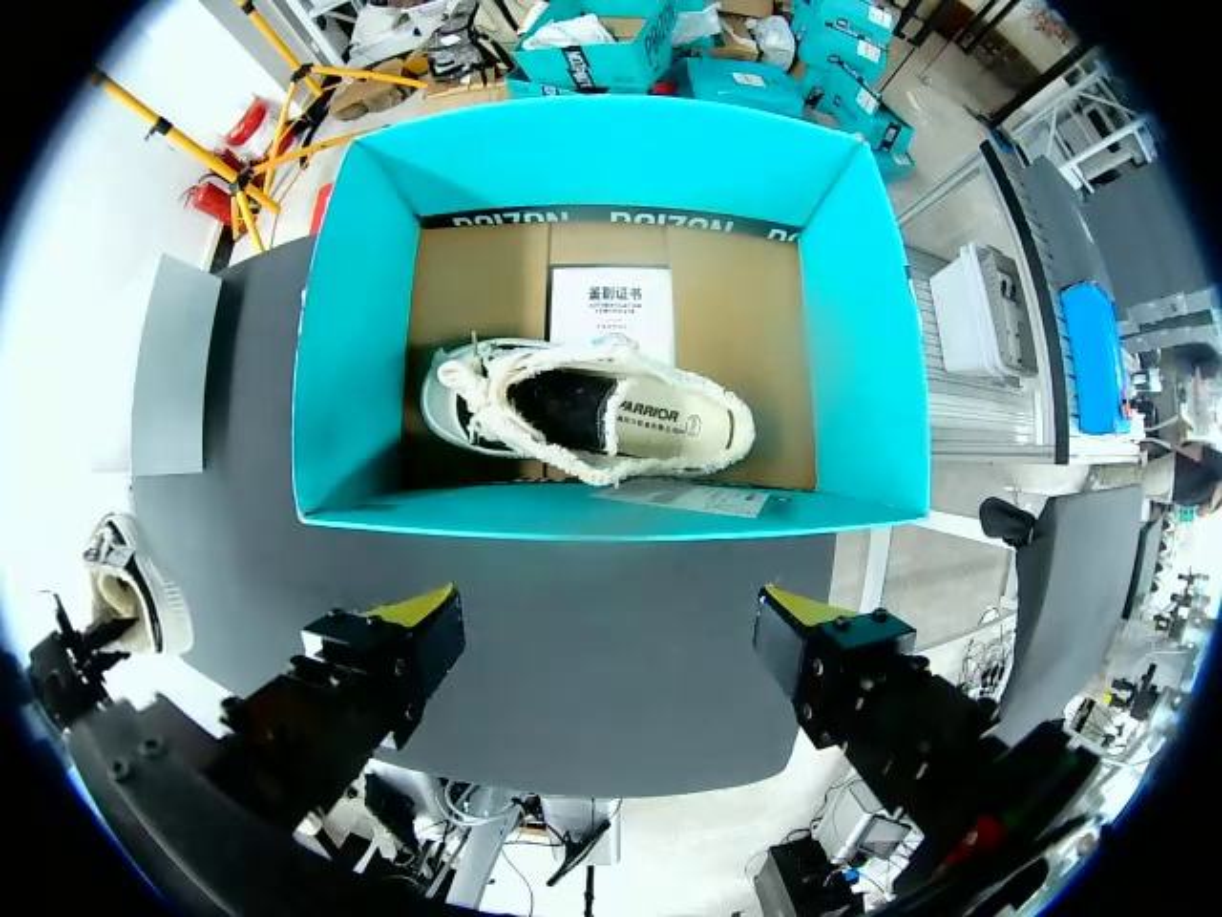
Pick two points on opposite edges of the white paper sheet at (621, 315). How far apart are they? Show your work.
True span ≈ 11.2 cm
Opposite edges: (548, 315), (673, 315)
Span in the image = 673 - 548 = 125 px
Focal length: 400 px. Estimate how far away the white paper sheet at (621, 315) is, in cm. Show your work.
Depth = focal length × true span / span in the image = 400 × 11.2 / 125 = 35.8 cm
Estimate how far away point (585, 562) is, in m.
0.348
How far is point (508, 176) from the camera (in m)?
0.269
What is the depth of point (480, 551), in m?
0.348
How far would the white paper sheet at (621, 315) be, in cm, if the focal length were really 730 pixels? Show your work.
Depth = focal length × true span / span in the image = 730 × 11.2 / 125 = 65.4 cm
